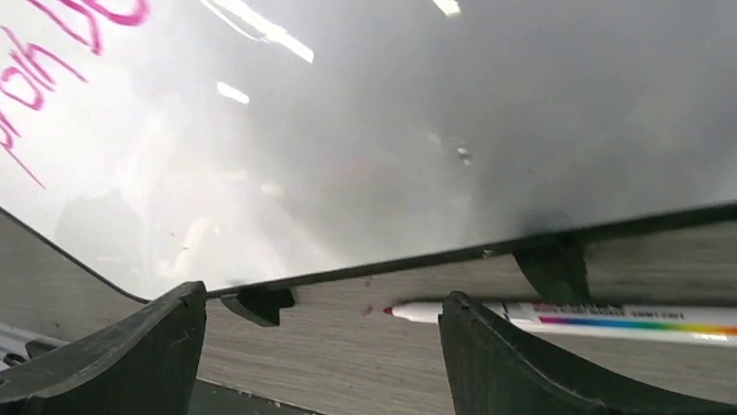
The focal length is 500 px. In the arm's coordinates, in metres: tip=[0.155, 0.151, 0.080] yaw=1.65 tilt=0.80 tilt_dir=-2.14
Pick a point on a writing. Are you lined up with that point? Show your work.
Writing: at (26, 83)
Going straight down, the gripper lands at: (390, 256)
Offset right in the image ≈ -0.110 m
Offset up in the image ≈ 0.056 m
Image right, in the arm's axes = (cos(yaw), sin(yaw)) = (cos(1.65), sin(1.65)) = (-0.079, 0.997)
Image up, in the arm's axes = (-sin(yaw), cos(yaw)) = (-0.997, -0.079)
Move = offset right × image right + offset up × image up = -0.110 × (-0.079, 0.997) + 0.056 × (-0.997, -0.079) = (-0.047, -0.114) m
Target = tip + move = (0.155, 0.151) + (-0.047, -0.114) = (0.108, 0.037) m
Length of the move = √((-0.047)² + (-0.114)²) = 0.123 m
Lined up (within 0.02 m)? 0.123 ≥ 0.02, so no
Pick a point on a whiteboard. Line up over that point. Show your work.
Whiteboard: at (224, 111)
Going straight down, the gripper lands at: (390, 256)
Offset right in the image ≈ -0.036 m
Offset up in the image ≈ 0.051 m
Image right, in the arm's axes = (cos(yaw), sin(yaw)) = (cos(1.65), sin(1.65)) = (-0.079, 0.997)
Image up, in the arm's axes = (-sin(yaw), cos(yaw)) = (-0.997, -0.079)
Move = offset right × image right + offset up × image up = -0.036 × (-0.079, 0.997) + 0.051 × (-0.997, -0.079) = (-0.048, -0.040) m
Target = tip + move = (0.155, 0.151) + (-0.048, -0.040) = (0.107, 0.111) m
Length of the move = √((-0.048)² + (-0.040)²) = 0.062 m
Already lined up (within 0.02 m)? 0.062 ≥ 0.02, so no
